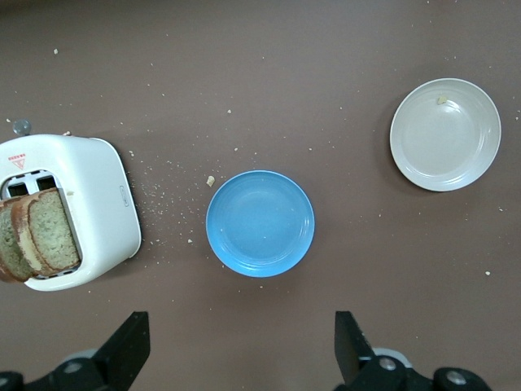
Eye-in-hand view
Input: If a rail moved the gripper sideways until it reached the toaster, would it carry the gripper left or right in the camera image?
(A) right
(B) left
Output: B
Input: On which side of the toaster, right or left as the camera sees it, should a brace go so it doesn't tip when the gripper pulls it sideways?
(A) right
(B) left
Output: A
